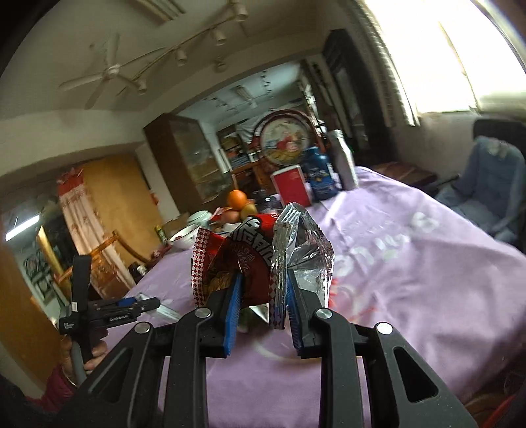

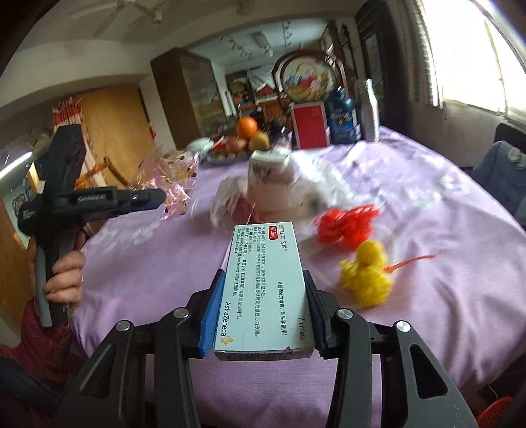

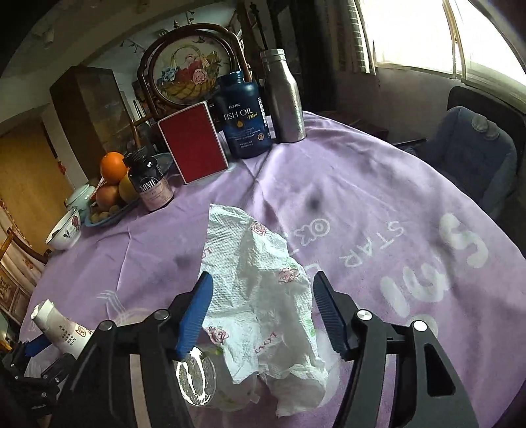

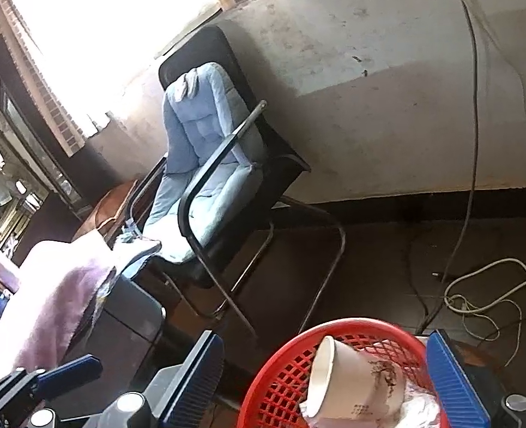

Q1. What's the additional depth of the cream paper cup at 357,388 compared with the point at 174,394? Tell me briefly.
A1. 17.3 centimetres farther.

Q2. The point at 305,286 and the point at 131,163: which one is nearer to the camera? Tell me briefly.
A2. The point at 305,286 is closer to the camera.

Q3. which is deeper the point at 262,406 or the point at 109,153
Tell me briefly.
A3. The point at 109,153 is farther.

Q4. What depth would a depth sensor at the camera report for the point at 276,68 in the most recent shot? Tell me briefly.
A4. 91.7 centimetres from the camera.

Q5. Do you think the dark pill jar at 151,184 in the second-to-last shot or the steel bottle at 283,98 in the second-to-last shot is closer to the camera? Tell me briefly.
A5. The dark pill jar is closer.

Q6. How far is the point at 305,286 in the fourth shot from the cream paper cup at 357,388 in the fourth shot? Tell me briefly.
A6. About 92.8 centimetres, straight-line.

